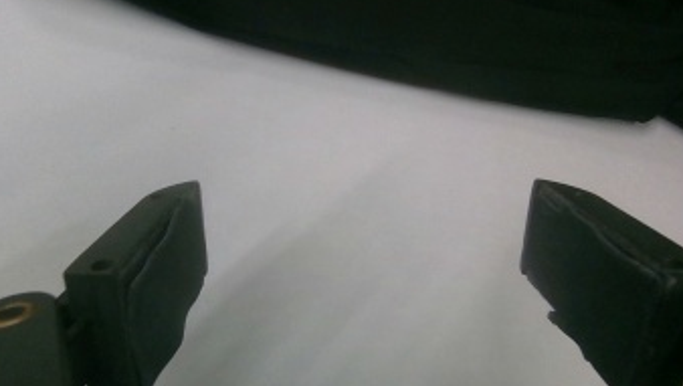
From the camera's viewpoint, the closer of the spot at pixel x=550, y=59 and the spot at pixel x=122, y=253 is the spot at pixel x=122, y=253.
In this image, the depth of the spot at pixel x=207, y=203 is roughly 13.8 cm.
Checking the spot at pixel x=271, y=188 against the spot at pixel x=562, y=136, the farther from the camera turns out to be the spot at pixel x=562, y=136.
Looking through the camera, the spot at pixel x=534, y=374 is about 13.4 cm away.
Judging by eye, the spot at pixel x=653, y=249 is 7.2 cm from the camera.
A string stretched from the spot at pixel x=122, y=253 to the spot at pixel x=271, y=188 would measure 8.0 cm.
The direct distance between the spot at pixel x=534, y=374 and the spot at pixel x=207, y=203 works out to 11.2 cm.
